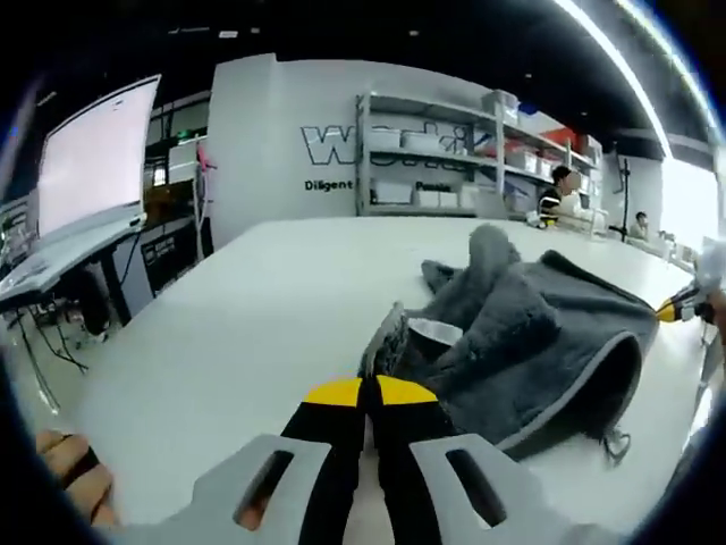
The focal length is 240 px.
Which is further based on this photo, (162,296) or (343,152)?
(343,152)

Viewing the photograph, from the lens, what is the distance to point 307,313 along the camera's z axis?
0.856 ft

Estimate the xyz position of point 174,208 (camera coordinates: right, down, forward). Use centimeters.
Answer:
(-204.7, -69.1, 186.5)

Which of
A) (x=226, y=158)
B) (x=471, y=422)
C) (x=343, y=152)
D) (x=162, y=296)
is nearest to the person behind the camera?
(x=471, y=422)

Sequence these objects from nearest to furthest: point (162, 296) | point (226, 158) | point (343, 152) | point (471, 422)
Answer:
point (471, 422), point (162, 296), point (226, 158), point (343, 152)

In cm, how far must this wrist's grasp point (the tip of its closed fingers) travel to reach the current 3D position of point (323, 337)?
10.3

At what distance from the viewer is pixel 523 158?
7.684ft

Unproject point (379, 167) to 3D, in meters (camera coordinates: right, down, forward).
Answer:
(0.137, -1.226, 2.588)

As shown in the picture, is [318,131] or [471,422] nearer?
[471,422]

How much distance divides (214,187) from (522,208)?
154.06 inches

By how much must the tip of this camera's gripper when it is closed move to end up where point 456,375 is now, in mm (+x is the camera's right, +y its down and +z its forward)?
(64, 19, 22)

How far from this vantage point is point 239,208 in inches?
89.46

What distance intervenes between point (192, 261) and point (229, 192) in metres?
0.837

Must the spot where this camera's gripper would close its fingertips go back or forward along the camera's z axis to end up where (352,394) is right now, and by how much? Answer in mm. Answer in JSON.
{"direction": "back", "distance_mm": 29}

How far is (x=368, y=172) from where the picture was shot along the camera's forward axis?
6.568 ft

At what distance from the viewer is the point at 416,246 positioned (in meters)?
0.544

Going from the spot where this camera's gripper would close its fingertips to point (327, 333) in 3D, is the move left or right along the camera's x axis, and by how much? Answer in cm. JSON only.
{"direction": "left", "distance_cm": 3.7}

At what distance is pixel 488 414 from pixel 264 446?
12.9 cm

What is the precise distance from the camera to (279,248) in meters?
0.550

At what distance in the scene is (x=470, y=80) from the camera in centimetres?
234.8

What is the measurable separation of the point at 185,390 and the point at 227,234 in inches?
103.76

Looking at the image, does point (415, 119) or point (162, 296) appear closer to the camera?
point (162, 296)

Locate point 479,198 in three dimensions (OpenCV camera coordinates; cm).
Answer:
(87.2, -59.0, 167.0)

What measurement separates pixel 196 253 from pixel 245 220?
0.664 m

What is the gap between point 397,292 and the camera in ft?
1.028

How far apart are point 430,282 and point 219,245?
2665 millimetres

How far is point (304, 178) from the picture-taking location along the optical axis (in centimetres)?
245.6
